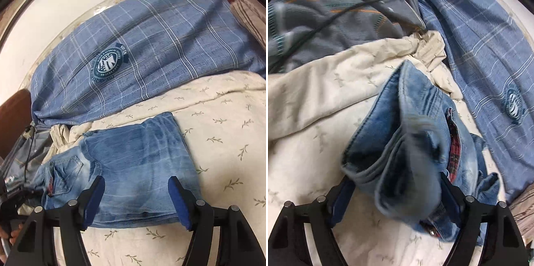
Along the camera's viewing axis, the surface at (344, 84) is 118 millimeters out.
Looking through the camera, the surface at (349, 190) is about 82 millimeters away.
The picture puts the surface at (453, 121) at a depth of 152 millimeters.
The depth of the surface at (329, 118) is 105 millimeters.
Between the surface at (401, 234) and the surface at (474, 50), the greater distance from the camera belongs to the surface at (474, 50).
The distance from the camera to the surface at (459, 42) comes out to 240 millimeters.
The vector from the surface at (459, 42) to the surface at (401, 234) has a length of 408 millimeters.
